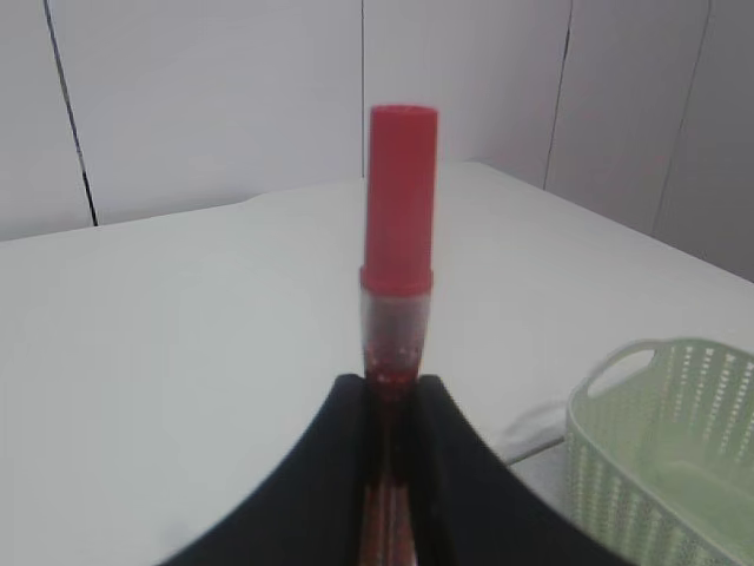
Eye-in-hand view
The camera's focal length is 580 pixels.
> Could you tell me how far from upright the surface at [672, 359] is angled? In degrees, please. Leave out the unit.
9
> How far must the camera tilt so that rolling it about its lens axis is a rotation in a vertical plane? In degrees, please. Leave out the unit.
29
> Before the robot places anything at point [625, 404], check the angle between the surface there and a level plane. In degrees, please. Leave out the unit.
80
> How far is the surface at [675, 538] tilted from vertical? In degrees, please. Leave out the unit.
2
